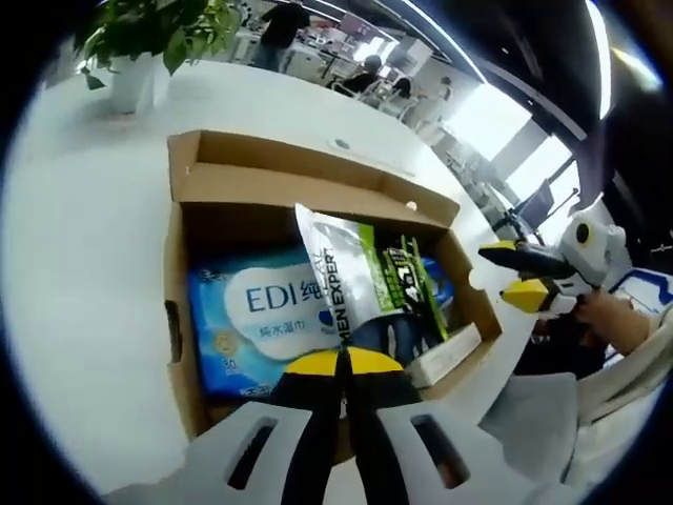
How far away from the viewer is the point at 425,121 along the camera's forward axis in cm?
314.4

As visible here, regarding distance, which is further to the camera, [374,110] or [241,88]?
[374,110]

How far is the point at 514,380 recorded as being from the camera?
30.0 cm

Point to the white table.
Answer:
[84,231]

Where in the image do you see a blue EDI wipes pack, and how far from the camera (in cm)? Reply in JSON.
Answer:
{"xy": [252, 311], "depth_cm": 14.4}

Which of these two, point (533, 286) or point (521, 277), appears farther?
point (521, 277)

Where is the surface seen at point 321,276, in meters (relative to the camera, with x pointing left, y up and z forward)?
(0.014, -0.015, 0.129)

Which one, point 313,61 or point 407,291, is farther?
point 313,61

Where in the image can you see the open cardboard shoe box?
(263, 181)

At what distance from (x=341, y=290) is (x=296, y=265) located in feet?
0.190

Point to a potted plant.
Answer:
[146, 32]

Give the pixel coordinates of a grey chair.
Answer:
(526, 411)

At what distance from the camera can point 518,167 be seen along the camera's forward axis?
3.339m

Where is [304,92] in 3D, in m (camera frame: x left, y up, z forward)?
(0.139, 0.551, 0.621)

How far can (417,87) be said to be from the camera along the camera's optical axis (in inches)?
111.21

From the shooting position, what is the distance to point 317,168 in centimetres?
29.7

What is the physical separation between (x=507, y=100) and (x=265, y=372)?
608.9 centimetres

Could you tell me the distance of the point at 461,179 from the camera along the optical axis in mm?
3982

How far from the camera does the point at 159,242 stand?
0.159m

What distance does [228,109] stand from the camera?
0.342m

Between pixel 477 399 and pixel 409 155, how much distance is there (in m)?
0.730

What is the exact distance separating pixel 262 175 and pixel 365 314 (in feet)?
0.627
